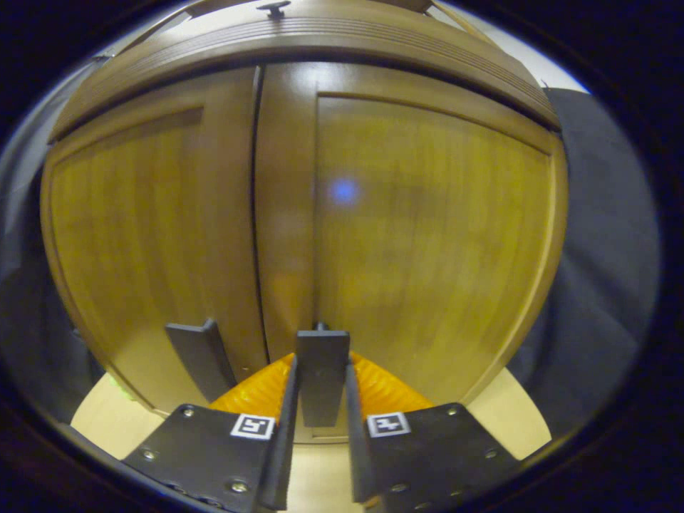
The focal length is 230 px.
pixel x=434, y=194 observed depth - 12.6 centimetres
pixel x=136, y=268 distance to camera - 11.9 centimetres
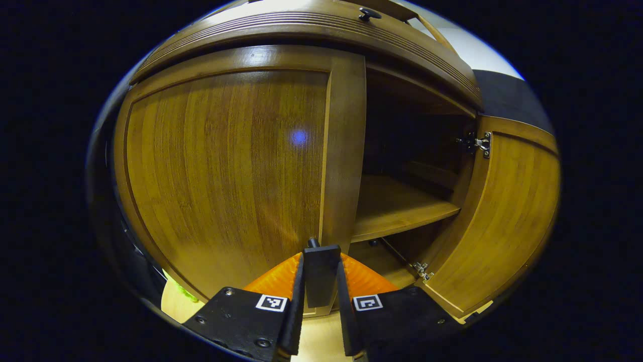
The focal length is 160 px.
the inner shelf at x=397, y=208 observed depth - 22.0 centimetres
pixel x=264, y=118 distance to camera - 10.2 centimetres
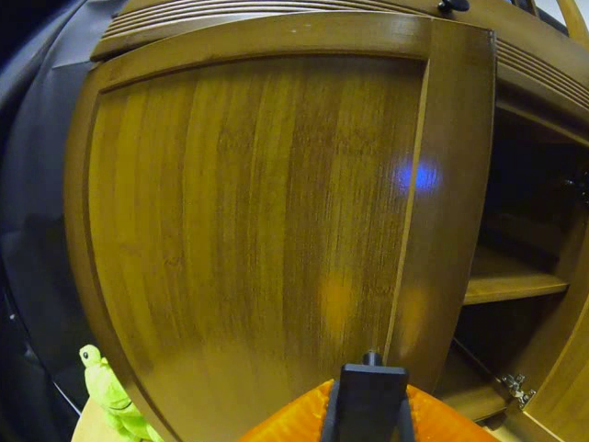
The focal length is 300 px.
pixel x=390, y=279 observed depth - 13.8 centimetres
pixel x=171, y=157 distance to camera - 13.1 centimetres
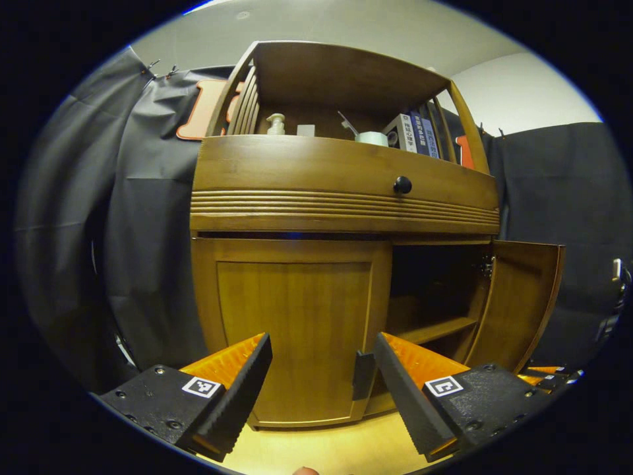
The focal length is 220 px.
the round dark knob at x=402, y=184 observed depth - 25.7 centimetres
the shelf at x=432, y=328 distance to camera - 32.1 centimetres
